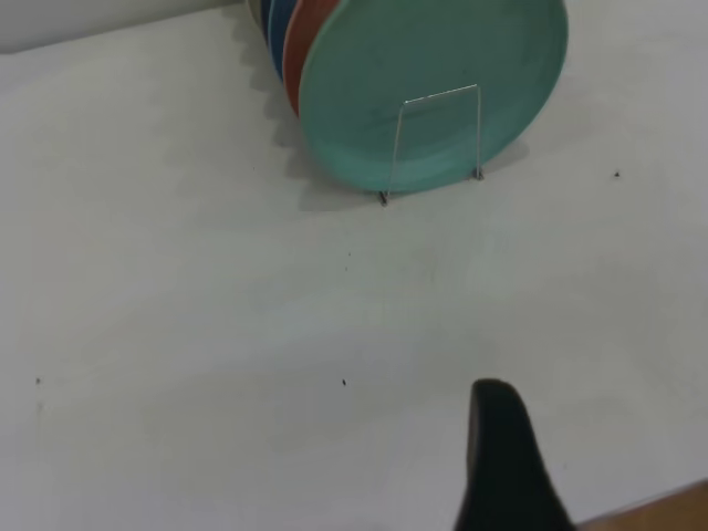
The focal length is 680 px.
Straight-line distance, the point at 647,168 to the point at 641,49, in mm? 145 millimetres
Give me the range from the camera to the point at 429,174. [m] 0.502 metres
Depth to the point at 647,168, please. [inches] 19.8 inches
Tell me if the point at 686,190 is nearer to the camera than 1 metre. yep
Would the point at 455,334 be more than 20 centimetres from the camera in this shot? yep
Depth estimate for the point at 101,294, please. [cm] 45.6 centimetres
